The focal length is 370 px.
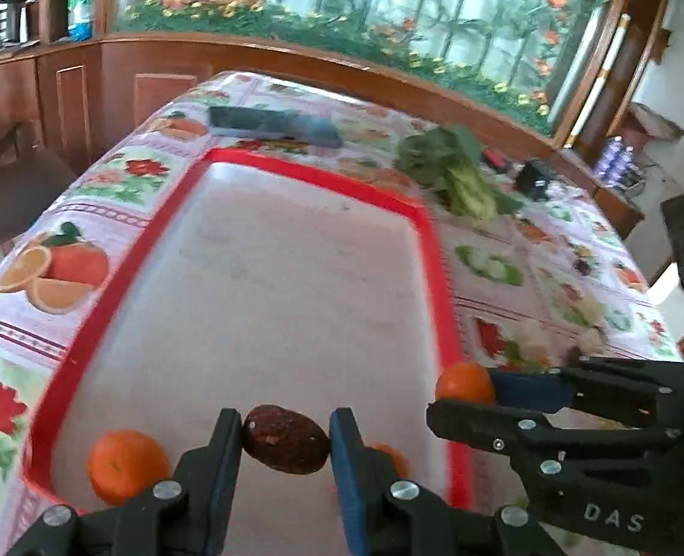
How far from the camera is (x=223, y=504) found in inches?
2.82

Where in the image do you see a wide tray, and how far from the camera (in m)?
(309,310), 0.237 m

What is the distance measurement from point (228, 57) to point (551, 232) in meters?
1.074

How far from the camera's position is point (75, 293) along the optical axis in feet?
0.600

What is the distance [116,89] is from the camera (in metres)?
1.032

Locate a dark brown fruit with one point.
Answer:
(286, 439)

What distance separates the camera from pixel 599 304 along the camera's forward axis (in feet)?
1.321

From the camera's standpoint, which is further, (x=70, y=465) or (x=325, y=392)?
(x=325, y=392)

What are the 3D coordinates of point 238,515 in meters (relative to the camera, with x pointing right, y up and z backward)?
(-0.043, -0.105, -0.136)

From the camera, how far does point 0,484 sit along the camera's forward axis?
0.095 metres

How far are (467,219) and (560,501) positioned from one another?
14.06 inches

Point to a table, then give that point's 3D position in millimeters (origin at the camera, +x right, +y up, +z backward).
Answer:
(5, 367), at (-177, -42, -133)

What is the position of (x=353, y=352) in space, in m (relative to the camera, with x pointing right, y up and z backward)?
(0.008, -0.045, -0.224)

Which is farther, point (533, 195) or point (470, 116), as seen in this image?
point (470, 116)

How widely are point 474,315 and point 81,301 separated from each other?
28.7 cm

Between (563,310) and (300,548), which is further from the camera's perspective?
(563,310)

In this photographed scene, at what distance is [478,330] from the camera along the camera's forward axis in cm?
28.1

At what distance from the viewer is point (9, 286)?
164 millimetres

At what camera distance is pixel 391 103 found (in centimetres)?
119.4

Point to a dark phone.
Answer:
(274, 125)

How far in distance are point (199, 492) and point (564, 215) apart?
0.690 metres
